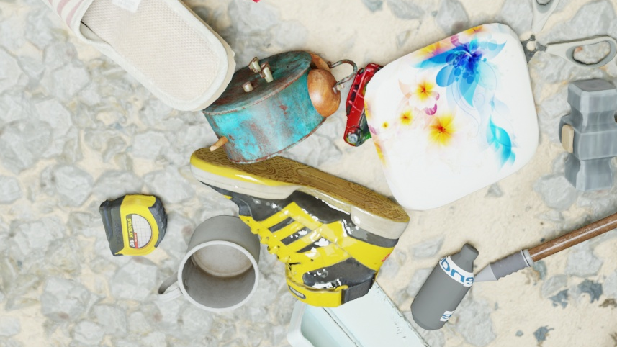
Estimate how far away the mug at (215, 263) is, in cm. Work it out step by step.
Edge pixels: (161, 284), (257, 284)
Actual size parallel to the image plane ~ 10.5 cm
Apparent size = 257 - 161 = 96 px
Focal length ~ 660 px
Depth = focal length * actual size / apparent size = 660 * 10.5 / 96 = 72.2 cm
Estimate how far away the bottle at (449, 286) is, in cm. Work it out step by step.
Edge pixels: (473, 247), (418, 325)
Actual size parallel to the image plane ~ 11.2 cm
Apparent size = sqrt((473 - 418)**2 + (325 - 247)**2) = 95 px
Depth = focal length * actual size / apparent size = 660 * 11.2 / 95 = 77.8 cm
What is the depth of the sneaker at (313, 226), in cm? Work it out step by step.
Edge pixels: (190, 158), (388, 257)
Actual size parallel to the image plane ~ 23.6 cm
Apparent size = sqrt((388 - 190)**2 + (257 - 158)**2) = 221 px
Depth = focal length * actual size / apparent size = 660 * 23.6 / 221 = 70.5 cm
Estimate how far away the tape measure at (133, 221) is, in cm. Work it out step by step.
Edge pixels: (103, 223), (167, 223)
Actual size parallel to the image plane ~ 7.0 cm
Apparent size = 167 - 103 = 64 px
Depth = focal length * actual size / apparent size = 660 * 7.0 / 64 = 72.2 cm
